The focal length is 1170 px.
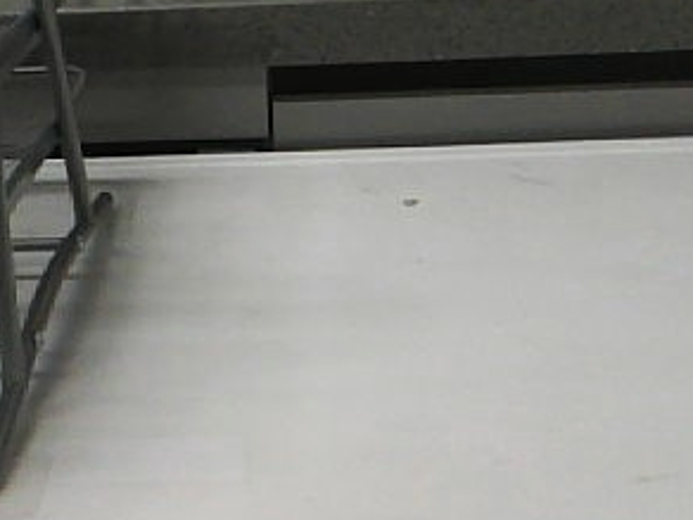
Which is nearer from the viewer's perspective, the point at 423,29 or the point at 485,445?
the point at 485,445

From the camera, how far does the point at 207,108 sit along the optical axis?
0.735 meters

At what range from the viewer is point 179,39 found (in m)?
0.713

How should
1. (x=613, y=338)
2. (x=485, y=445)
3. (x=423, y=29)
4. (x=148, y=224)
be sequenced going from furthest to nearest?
(x=423, y=29) → (x=148, y=224) → (x=613, y=338) → (x=485, y=445)

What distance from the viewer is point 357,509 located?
41.9 centimetres

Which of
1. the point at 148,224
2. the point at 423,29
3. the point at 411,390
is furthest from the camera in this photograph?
the point at 423,29

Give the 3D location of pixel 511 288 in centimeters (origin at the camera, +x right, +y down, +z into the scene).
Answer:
(7.8, 1.4, 57.3)

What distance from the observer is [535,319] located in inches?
21.49

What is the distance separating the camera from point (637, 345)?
1.715 ft

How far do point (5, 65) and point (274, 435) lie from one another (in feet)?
0.643

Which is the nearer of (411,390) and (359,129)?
(411,390)

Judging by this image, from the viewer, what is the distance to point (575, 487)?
1.412 ft

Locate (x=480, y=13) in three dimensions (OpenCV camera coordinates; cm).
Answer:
(7.7, -14.3, 70.7)

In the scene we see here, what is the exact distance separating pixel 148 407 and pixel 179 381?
0.89 inches

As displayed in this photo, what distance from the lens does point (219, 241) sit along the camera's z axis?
627 millimetres

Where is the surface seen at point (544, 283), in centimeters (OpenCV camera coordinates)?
(9.4, 1.2, 57.7)

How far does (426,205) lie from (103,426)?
26.2 centimetres

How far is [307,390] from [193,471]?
2.83 inches

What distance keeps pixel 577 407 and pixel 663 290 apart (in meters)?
0.113

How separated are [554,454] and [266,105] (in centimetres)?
35.5

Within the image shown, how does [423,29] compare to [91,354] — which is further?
[423,29]

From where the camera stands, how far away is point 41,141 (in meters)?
0.568

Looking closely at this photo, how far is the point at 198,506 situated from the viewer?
42.0 cm
